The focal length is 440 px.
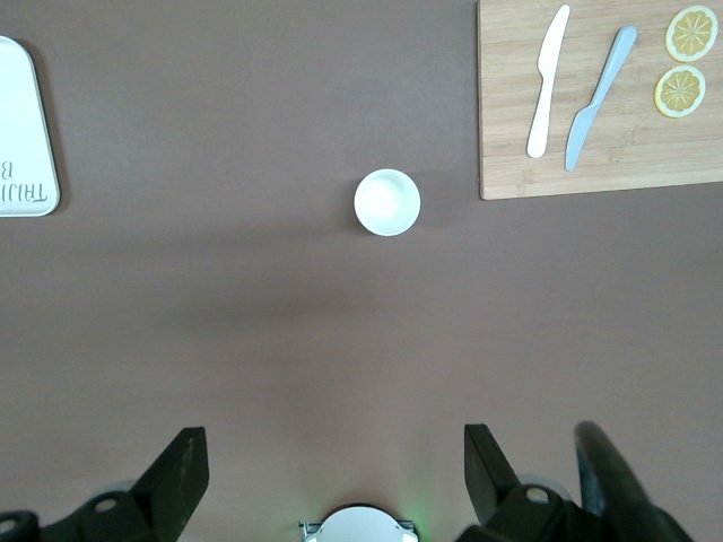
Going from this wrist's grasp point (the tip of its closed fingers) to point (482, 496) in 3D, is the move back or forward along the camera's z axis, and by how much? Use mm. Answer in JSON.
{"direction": "back", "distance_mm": 38}

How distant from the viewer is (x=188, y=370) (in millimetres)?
652

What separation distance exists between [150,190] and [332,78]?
0.283m

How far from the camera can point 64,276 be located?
61.7cm

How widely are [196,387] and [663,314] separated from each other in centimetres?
69.2

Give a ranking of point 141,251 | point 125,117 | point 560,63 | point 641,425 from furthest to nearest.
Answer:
point 641,425 > point 141,251 > point 125,117 > point 560,63

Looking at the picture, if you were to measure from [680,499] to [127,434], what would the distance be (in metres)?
0.889

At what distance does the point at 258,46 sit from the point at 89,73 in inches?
8.59

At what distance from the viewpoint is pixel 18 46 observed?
1.756 feet

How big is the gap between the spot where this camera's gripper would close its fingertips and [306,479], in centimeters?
60.4

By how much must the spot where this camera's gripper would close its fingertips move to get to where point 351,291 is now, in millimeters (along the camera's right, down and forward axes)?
(-6, -33, 453)

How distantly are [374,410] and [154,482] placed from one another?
0.575 m

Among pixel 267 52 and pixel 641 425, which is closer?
pixel 267 52

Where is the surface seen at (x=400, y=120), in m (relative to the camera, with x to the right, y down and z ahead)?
(0.047, -0.195, 0.559)

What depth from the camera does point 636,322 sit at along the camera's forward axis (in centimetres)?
62.1

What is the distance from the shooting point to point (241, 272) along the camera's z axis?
611mm

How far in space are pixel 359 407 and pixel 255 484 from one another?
0.727 feet

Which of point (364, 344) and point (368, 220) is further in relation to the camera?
point (364, 344)

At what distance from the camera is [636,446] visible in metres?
0.673

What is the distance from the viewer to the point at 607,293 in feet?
2.004

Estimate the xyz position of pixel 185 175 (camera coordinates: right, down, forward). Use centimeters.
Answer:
(-23.7, -12.9, 57.9)

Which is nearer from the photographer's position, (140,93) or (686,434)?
(140,93)

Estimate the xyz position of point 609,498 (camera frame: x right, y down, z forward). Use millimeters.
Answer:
(55, 51, 98)

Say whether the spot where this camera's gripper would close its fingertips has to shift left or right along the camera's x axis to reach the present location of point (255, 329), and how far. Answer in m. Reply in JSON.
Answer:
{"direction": "left", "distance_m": 0.145}

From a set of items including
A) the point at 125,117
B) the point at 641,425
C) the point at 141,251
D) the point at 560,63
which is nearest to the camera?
the point at 560,63

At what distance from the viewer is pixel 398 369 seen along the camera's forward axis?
0.646 m

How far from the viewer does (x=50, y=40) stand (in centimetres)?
53.9
